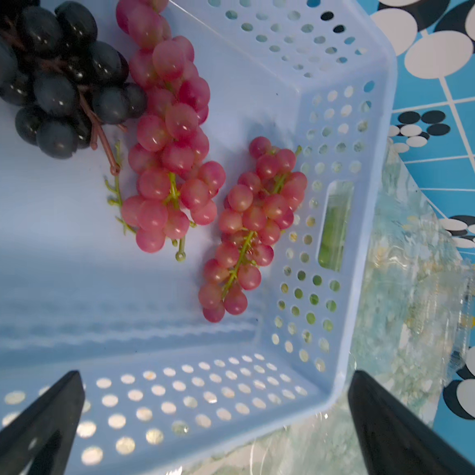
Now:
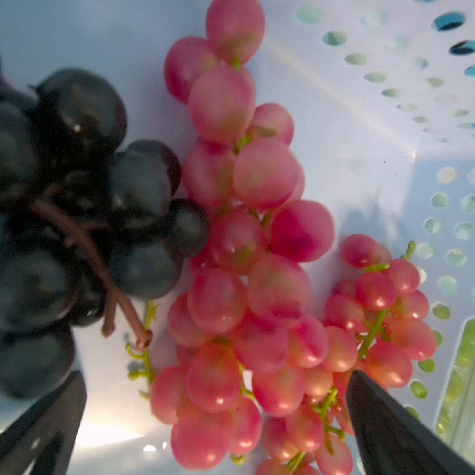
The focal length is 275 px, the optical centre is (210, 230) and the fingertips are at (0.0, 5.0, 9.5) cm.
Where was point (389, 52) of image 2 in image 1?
[260, 20]
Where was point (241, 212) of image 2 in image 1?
[162, 88]
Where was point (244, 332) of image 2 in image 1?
[168, 150]
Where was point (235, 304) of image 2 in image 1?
[161, 130]
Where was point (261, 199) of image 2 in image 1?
[167, 71]
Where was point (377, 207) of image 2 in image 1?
[275, 125]
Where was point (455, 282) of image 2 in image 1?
[323, 165]
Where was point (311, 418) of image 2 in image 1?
[230, 246]
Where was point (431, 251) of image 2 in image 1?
[311, 150]
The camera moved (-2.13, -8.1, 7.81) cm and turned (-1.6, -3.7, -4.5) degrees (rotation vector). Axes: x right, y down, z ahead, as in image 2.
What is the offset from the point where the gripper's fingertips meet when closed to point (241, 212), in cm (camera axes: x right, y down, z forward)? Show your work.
Same point in image 1: (162, 88)
Lens distortion: small, but non-square pixels can throw off triangulation
Depth ≈ 8.7 cm
Right of the camera = (x - centre x) × depth / focal length = (241 - 210) × 8.7 / 275 = 1.0 cm
Down from the camera = (y - centre y) × depth / focal length = (212 - 230) × 8.7 / 275 = -0.6 cm
From the fingertips = (right, down, depth) - fingertips = (1.0, -0.6, 8.7) - (0.0, 5.0, 9.5) = (1.0, -5.6, -0.8) cm
Is that point where the fingertips would close? no
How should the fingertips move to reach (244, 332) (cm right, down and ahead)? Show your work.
Same point in image 1: (168, 150)
Lens distortion: small, but non-square pixels can throw off triangulation
Depth ≈ 8.6 cm
Right of the camera ≈ 1.0 cm
Down from the camera ≈ 3.0 cm
From the fingertips = (right, down, depth) - fingertips = (1.0, 3.0, 8.6) - (0.0, 5.0, 9.5) = (1.0, -2.0, -0.9) cm
Is that point where the fingertips would close? no
